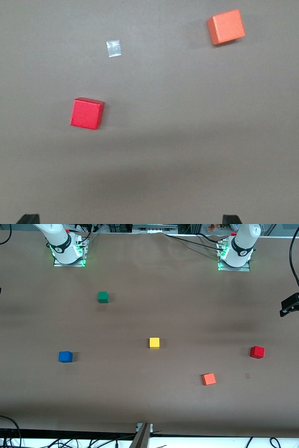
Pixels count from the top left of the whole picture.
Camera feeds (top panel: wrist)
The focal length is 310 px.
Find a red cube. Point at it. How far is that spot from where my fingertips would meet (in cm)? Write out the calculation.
Where the fingertips would meet: pixel (132, 221), depth ~ 16.4 cm
Red cube: pixel (87, 113), depth ~ 55.2 cm
Forward = object depth - fingertip depth = 55.2 - 16.4 = 38.8 cm
Right of the fingertips ~ -10.4 cm
Down from the fingertips ~ -4.8 cm
Distance = sqrt(forward**2 + right**2 + down**2) = sqrt(38.8**2 + (-10.4)**2 + (-4.8)**2) = 40.5 cm
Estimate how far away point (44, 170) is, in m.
0.61
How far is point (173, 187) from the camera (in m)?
0.62
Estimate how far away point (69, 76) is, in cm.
59.5
